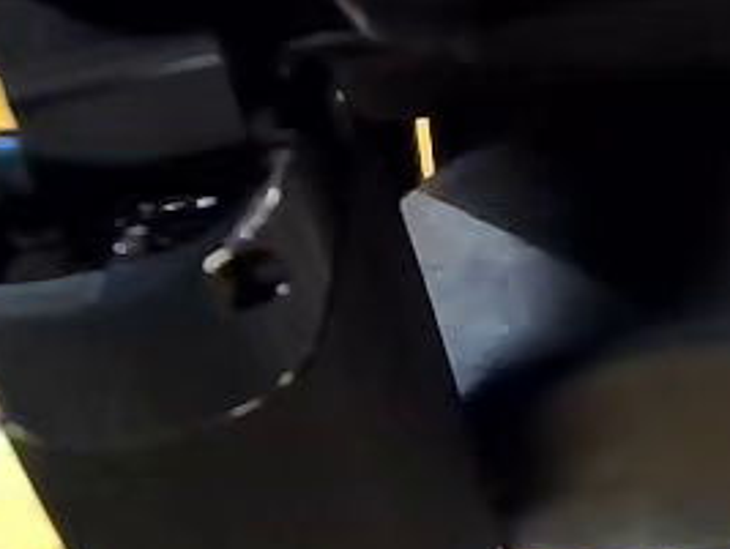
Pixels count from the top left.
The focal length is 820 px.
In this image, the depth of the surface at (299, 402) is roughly 6.6 cm.
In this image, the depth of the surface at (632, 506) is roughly 8.8 cm.
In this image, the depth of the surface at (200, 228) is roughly 6.4 cm.
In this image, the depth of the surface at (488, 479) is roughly 8.7 cm.
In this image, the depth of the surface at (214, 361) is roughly 6.4 cm.
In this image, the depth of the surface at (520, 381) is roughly 8.3 cm.
